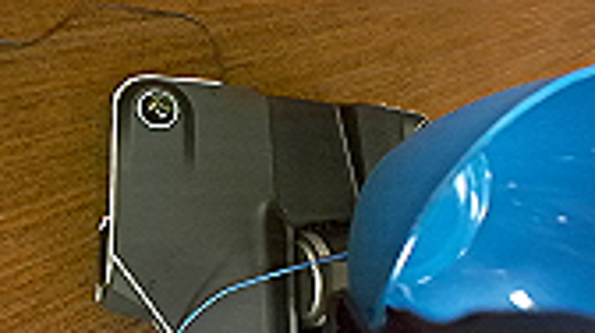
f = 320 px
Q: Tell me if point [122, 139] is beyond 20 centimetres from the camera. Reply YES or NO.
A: YES.
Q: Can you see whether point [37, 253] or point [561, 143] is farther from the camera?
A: point [37, 253]
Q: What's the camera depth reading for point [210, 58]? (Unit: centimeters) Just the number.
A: 80.5
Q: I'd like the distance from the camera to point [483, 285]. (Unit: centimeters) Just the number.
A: 18.7
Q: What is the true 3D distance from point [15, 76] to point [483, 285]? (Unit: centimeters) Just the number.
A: 83.3
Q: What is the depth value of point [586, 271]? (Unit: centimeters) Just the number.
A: 16.7
